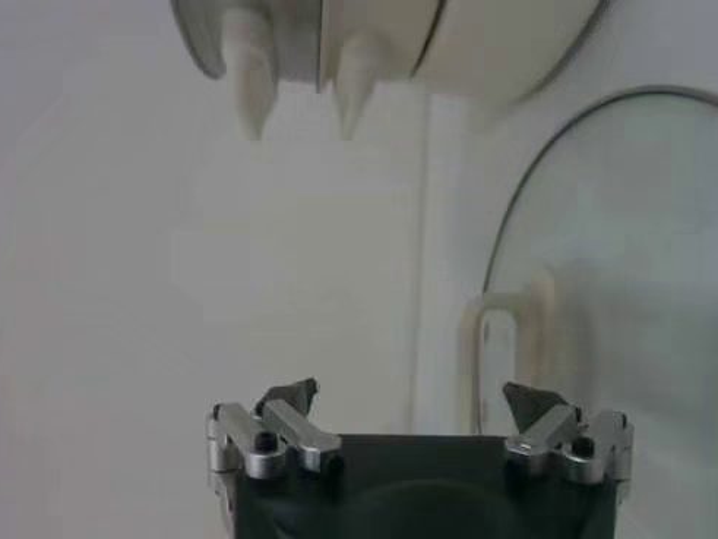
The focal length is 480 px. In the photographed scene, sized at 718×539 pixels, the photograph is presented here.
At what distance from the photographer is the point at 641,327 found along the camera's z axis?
21.2 centimetres

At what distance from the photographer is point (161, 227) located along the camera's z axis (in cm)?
56.1

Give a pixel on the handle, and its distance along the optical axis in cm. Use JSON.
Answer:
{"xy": [503, 350], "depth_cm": 34.4}

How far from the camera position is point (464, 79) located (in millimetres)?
299

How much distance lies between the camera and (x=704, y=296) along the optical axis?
7.03 inches

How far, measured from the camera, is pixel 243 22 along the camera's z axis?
9.77 inches

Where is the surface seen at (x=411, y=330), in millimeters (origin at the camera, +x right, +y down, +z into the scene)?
(67, 76, 600)

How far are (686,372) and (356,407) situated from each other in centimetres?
45.0

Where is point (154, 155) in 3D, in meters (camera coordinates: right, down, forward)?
(-0.230, -0.128, 0.558)

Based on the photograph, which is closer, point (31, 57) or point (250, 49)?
point (250, 49)

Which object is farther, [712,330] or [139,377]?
[139,377]

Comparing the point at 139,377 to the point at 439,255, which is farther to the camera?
the point at 139,377

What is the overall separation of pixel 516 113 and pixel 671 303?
198mm

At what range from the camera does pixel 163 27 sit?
21.92 inches

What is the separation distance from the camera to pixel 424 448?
0.161 metres

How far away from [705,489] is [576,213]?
5.80 inches

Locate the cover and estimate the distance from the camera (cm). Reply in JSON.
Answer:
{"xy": [685, 293], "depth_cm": 18.7}

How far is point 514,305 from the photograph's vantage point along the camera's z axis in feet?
1.030

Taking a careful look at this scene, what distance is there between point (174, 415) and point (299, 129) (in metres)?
0.362
